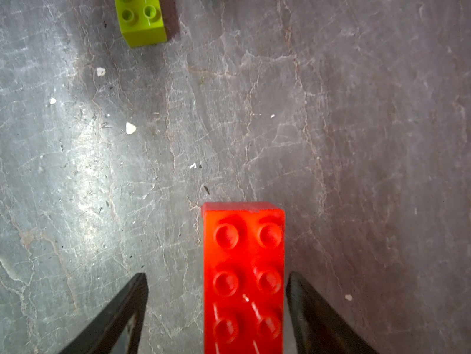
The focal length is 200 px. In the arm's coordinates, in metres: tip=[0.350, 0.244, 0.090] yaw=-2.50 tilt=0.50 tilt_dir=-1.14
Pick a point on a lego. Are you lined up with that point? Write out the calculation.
Lego: pixel (243, 227)
Spot straight below the gripper: (215, 286)
Offset right in the picture ≈ 0.008 m
Offset up in the picture ≈ 0.031 m
Picture right, in the arm's axes = (cos(yaw), sin(yaw)) = (cos(-2.50), sin(-2.50)) = (-0.801, -0.598)
Picture up, in the arm's axes = (-sin(yaw), cos(yaw)) = (0.598, -0.801)
Move = offset right · picture right + offset up · picture up = 0.008 · (-0.801, -0.598) + 0.031 · (0.598, -0.801) = (0.012, -0.030) m
New position = tip + move = (0.350, 0.244) + (0.012, -0.030) = (0.362, 0.214) m
Length of the move = √(0.012² + (-0.030)²) = 0.032 m
Lined up (within 0.02 m)? 0.032 ≥ 0.02, so no
